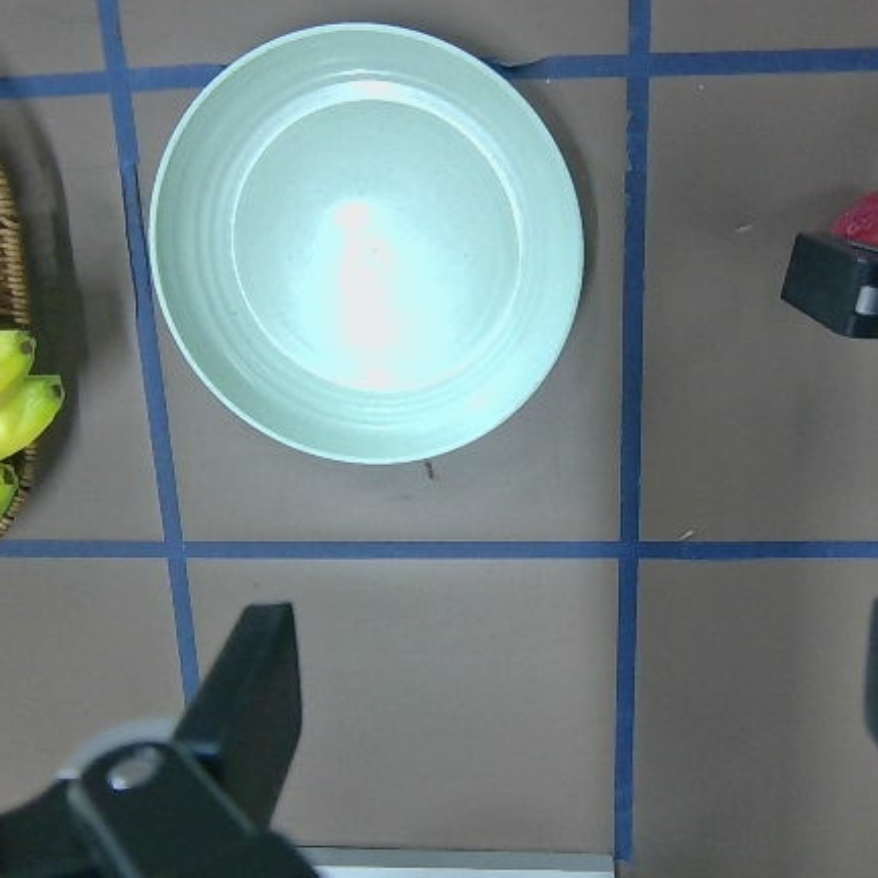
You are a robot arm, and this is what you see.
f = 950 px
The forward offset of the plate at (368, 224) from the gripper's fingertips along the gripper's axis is 29.7 centimetres.
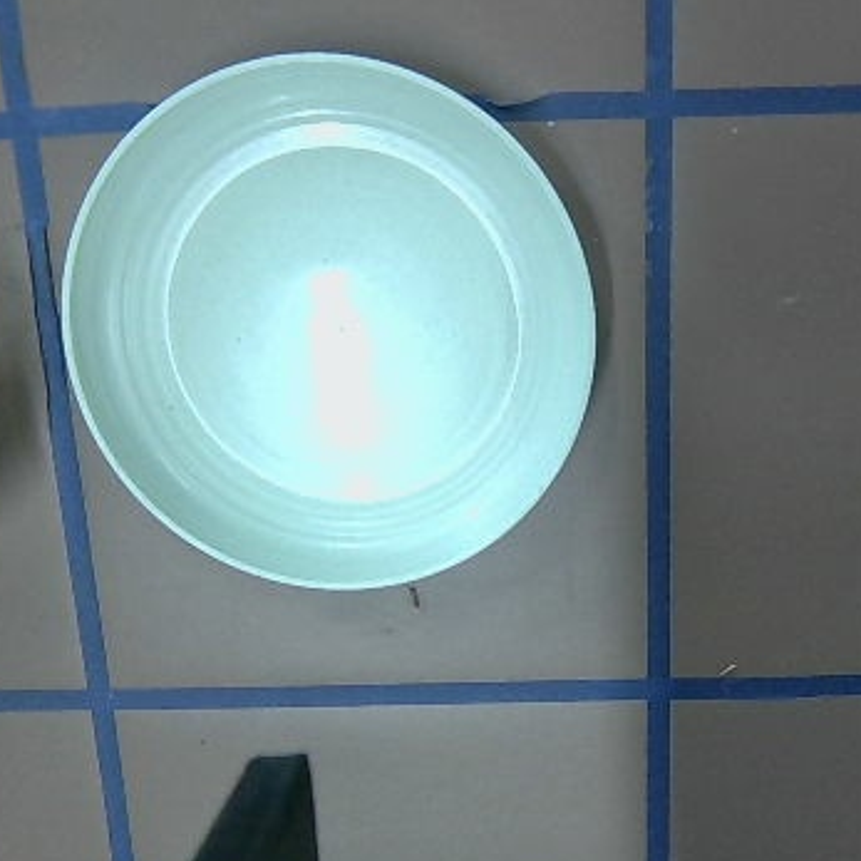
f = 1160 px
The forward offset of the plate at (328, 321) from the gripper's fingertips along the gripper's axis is 29.8 centimetres.
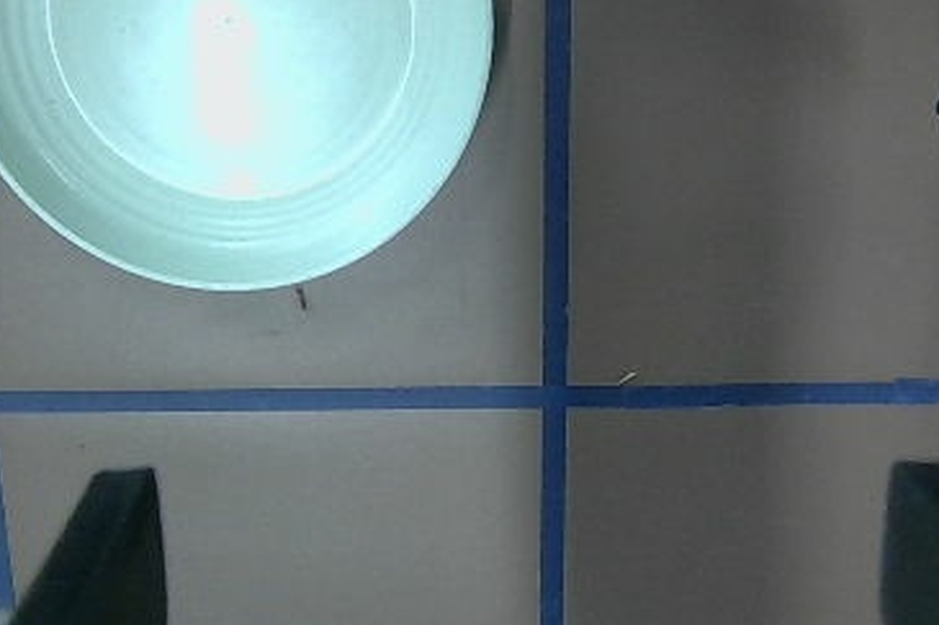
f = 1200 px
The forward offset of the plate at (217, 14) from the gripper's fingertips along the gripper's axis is 29.9 centimetres.
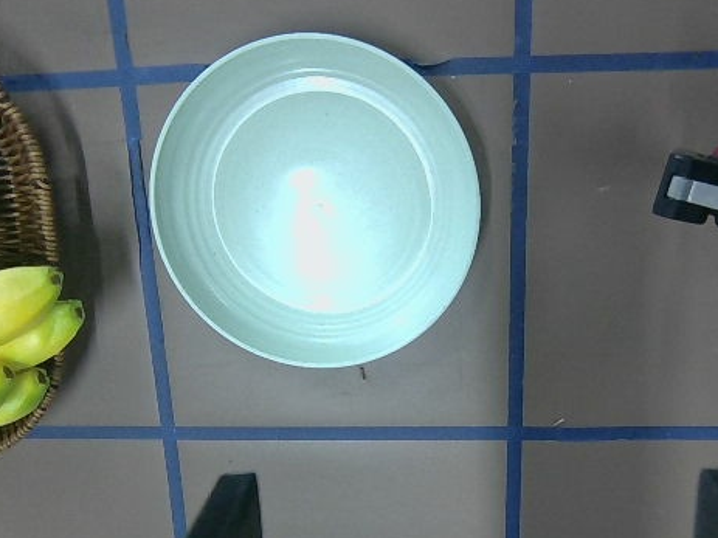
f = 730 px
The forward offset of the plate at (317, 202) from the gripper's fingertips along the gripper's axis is 30.0 centimetres.
